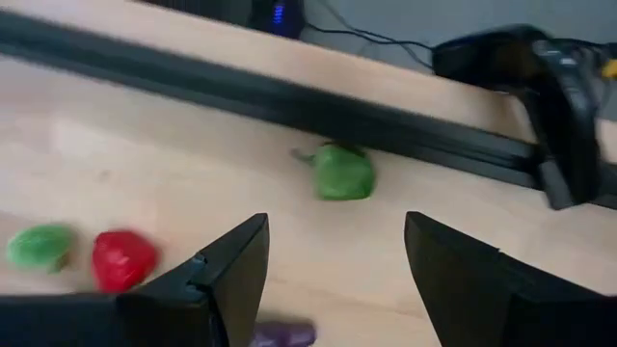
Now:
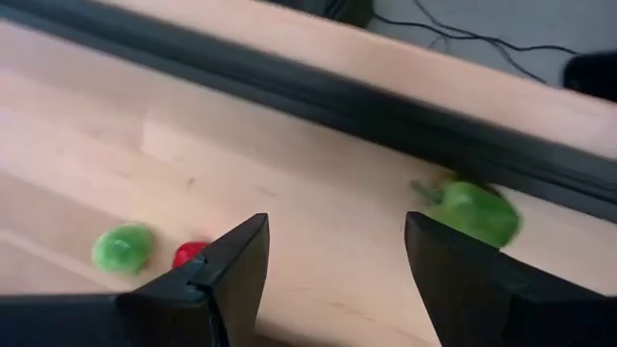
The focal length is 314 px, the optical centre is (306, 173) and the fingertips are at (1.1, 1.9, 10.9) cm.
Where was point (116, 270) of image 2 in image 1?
[33, 268]
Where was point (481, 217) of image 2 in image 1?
[343, 170]
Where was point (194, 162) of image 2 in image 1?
[107, 157]
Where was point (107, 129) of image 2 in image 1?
[13, 132]
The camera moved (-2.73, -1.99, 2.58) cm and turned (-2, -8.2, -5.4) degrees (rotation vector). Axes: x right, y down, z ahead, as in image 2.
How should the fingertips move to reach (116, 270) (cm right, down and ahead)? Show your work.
In image 1: (33, 268)
Lens distortion: small
Without the rotation = (33, 268) rotated by (2, 8.2, 5.4) degrees = (99, 226)
Parallax in y = 226 - 270 = -44 px
Pixels from centre = 226 - 173 = 53 px
Depth = (focal length * move down - pixels from centre * move ahead) / parallax = (314 * (-1.99) - 53 * 2.58) / (-44) = (-624.86 - 136.74) / (-44) = -761.6 / (-44) = 17.3 cm
Right of the camera = (x - centre x) * depth / focal length = (116 - 306) * 17.3 / 314 = -10.5 cm
Down from the camera = (y - centre y) * depth / focal length = (270 - 173) * 17.3 / 314 = 5.3 cm
Offset = (right, down, depth) - fingertips = (-10.5, 5.3, 17.3) - (1.1, 1.9, 10.9) = (-11.6, 3.4, 6.4) cm
Would closing now pinch that exact spot? no
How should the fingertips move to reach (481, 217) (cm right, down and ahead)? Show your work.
In image 1: (343, 170)
Lens distortion: small
Without the rotation = (343, 170) rotated by (2, 8.2, 5.4) degrees = (390, 165)
Parallax in x = 390 - 481 = -91 px
Pixels from centre = 390 - 306 = 84 px
Depth = (focal length * move right - pixels from centre * move ahead) / parallax = (314 * (-2.73) - 84 * 2.58) / (-91) = (-857.22 - 216.72) / (-91) = -1073.94 / (-91) = 11.8 cm
Right of the camera = (x - centre x) * depth / focal length = (481 - 306) * 11.8 / 314 = 6.6 cm
Down from the camera = (y - centre y) * depth / focal length = (217 - 173) * 11.8 / 314 = 1.7 cm
Offset = (right, down, depth) - fingertips = (6.6, 1.7, 11.8) - (1.1, 1.9, 10.9) = (5.5, -0.2, 0.9) cm
Would closing now pinch that exact spot? no
